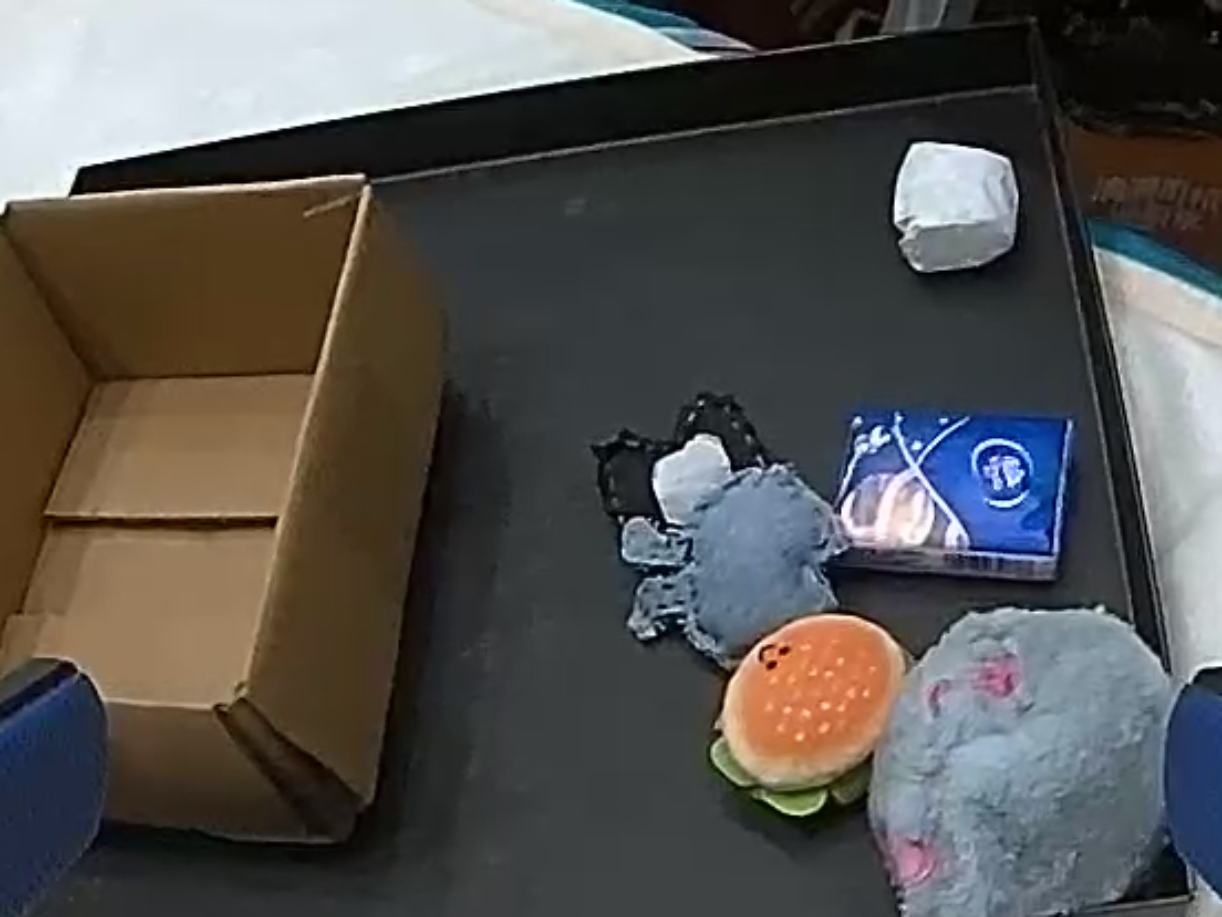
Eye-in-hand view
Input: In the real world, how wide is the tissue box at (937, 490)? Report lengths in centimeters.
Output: 7.3 cm, roughly.
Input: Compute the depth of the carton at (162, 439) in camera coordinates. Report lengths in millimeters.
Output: Looks like 615 mm.
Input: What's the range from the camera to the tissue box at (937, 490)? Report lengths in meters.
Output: The tissue box at (937, 490) sits about 0.514 m away.
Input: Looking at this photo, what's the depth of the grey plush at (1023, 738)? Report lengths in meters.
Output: About 0.406 m.
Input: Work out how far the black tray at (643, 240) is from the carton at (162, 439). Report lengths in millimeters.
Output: Roughly 202 mm.
